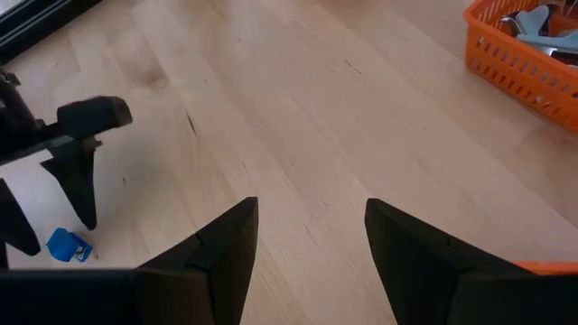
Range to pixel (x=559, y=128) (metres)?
About 0.221 m from the camera.
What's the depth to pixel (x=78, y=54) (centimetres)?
It's roughly 38.8 cm from the lens.
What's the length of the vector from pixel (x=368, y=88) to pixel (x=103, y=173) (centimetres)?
28.3 cm or so.
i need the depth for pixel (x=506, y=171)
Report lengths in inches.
Somewhere near 8.6 in.
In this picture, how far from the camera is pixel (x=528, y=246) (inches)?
Somewhere near 7.8 in.
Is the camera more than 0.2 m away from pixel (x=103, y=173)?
yes
